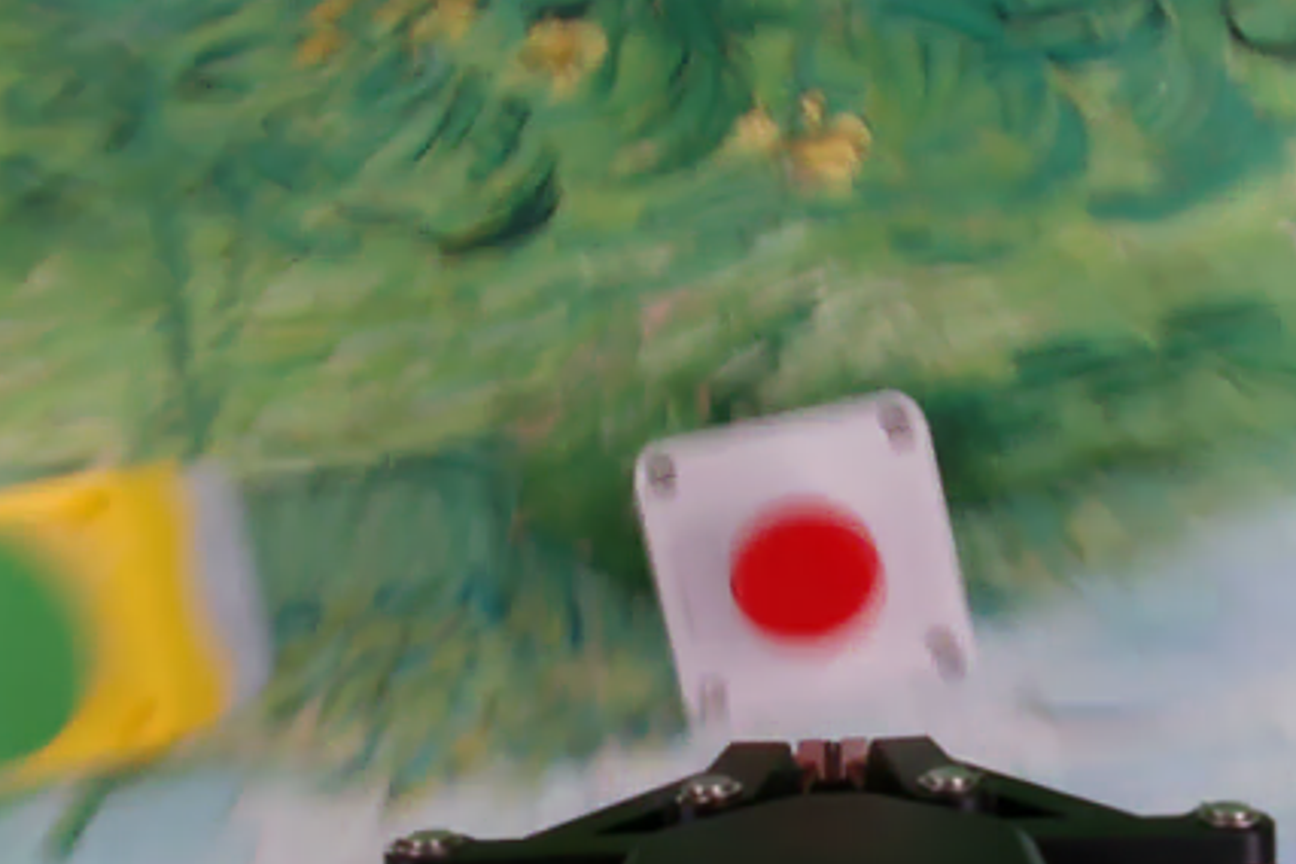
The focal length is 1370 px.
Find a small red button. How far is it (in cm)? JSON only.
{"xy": [804, 561], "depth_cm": 31.5}
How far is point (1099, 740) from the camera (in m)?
0.412
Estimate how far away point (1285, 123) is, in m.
0.404
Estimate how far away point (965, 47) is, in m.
0.401
